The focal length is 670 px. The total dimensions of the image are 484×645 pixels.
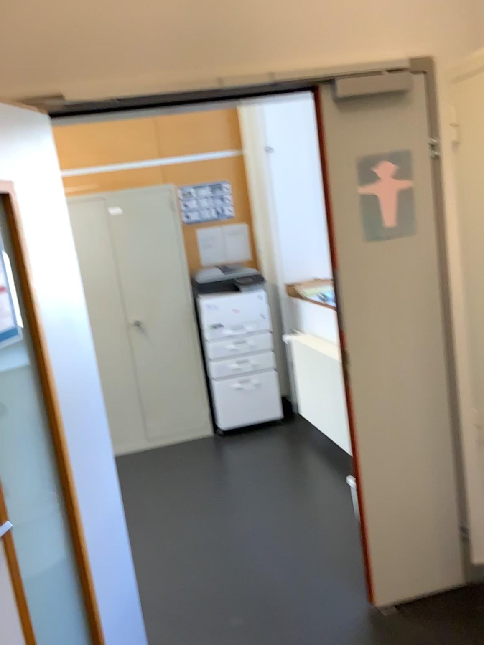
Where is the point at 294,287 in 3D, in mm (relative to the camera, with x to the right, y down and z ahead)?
(379, -252, 4847)

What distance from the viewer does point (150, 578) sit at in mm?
3041

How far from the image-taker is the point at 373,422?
8.35ft

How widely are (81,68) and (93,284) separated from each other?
279 centimetres

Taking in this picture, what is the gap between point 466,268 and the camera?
5.64 ft

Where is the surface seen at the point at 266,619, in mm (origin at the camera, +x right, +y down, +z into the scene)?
(95, 1170, 2606)

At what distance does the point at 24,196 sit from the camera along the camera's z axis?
73.6 inches

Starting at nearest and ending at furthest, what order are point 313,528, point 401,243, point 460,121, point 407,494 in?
point 460,121 < point 401,243 < point 407,494 < point 313,528

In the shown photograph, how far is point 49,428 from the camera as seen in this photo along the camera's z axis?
6.26 ft

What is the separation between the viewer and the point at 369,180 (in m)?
2.41

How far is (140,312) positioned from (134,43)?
2862 millimetres

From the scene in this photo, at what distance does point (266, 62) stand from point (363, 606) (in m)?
2.07

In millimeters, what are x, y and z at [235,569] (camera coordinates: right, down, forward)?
(-32, 1124, 3015)

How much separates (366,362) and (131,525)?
5.84ft

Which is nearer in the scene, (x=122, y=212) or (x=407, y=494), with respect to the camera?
(x=407, y=494)

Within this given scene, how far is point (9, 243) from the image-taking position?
178cm

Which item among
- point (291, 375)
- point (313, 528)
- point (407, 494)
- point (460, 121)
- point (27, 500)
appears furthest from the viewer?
point (291, 375)

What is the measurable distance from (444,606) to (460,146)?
1819mm

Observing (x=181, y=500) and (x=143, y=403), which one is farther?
(x=143, y=403)

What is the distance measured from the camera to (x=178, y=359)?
196 inches

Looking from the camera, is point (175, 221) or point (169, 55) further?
point (175, 221)

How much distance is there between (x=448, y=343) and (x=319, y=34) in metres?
1.24

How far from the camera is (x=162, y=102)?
2.18m
